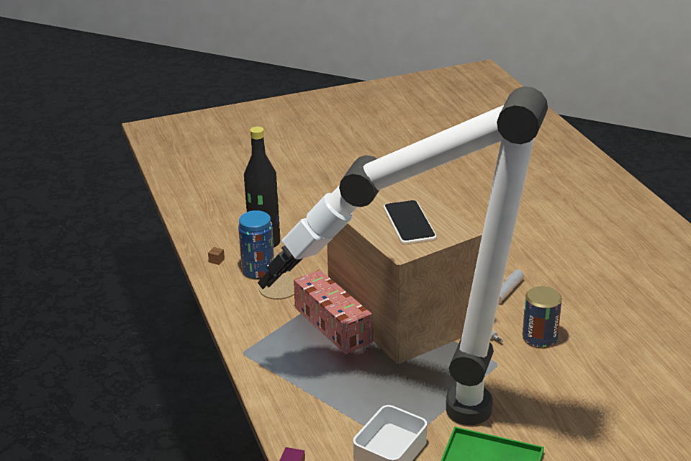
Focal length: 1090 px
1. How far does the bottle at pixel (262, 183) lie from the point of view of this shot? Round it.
2.5 m
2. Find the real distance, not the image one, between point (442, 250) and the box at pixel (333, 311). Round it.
0.3 m
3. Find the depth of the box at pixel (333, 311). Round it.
2.3 m
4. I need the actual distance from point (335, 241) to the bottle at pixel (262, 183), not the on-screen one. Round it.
0.3 m
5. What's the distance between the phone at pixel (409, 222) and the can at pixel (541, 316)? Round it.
0.3 m
